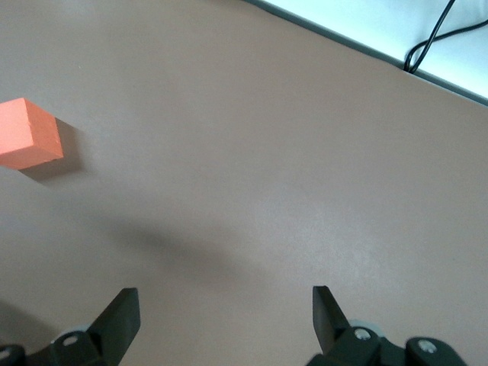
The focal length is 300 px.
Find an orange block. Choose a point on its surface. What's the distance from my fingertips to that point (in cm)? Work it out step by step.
Where the fingertips would meet: pixel (226, 291), depth ≈ 16.4 cm
Orange block: pixel (29, 136), depth ≈ 33.2 cm
Forward = object depth − fingertip depth = 33.2 − 16.4 = 16.8 cm
Right of the fingertips ≈ -23.5 cm
Down from the fingertips ≈ -11.3 cm
Straight-line distance = √(forward² + right² + down²) = √(16.8² + (-23.5)² + (-11.3)²) = 31.0 cm
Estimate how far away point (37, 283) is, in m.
0.361
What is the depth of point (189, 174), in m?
0.386
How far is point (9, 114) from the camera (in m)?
0.335
